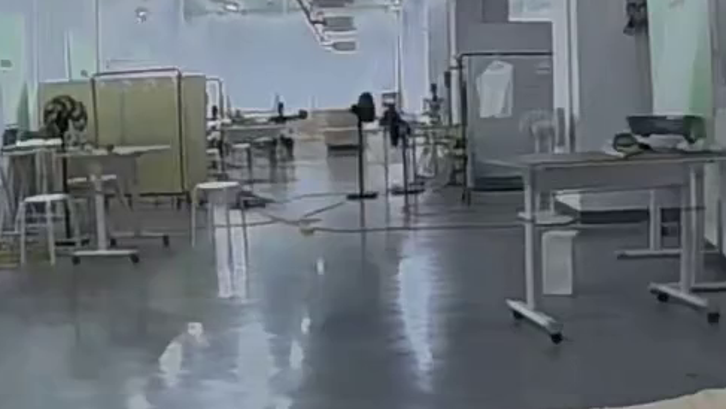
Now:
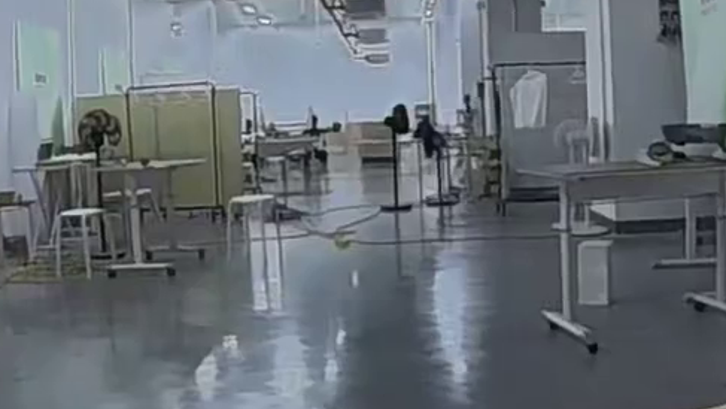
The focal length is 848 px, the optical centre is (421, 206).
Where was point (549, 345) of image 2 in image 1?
[513, 334]
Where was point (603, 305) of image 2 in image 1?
[567, 294]
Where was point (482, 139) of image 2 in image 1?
[448, 128]
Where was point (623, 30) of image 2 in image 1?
[591, 21]
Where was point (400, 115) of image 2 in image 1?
[366, 103]
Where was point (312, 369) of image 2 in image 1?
[276, 356]
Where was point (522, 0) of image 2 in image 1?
out of view
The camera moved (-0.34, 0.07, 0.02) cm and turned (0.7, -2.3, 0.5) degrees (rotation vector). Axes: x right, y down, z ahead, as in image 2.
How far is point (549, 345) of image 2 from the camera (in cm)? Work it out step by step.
In image 1: (513, 334)
Lens distortion: small
Corrected for the turn = (513, 334) rotated by (-0.7, 2.3, -0.5) degrees = (549, 344)
Disparity in y = 344 - 345 = -1 px, too small to triangulate
Depth by eye: about 350.6 cm
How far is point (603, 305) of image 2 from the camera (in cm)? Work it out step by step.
In image 1: (567, 294)
Lens distortion: small
Corrected for the turn = (567, 294) rotated by (-0.7, 2.3, -0.5) degrees = (603, 304)
Disparity in y = 304 - 305 = -1 px, too small to triangulate
Depth by eye: about 415.7 cm
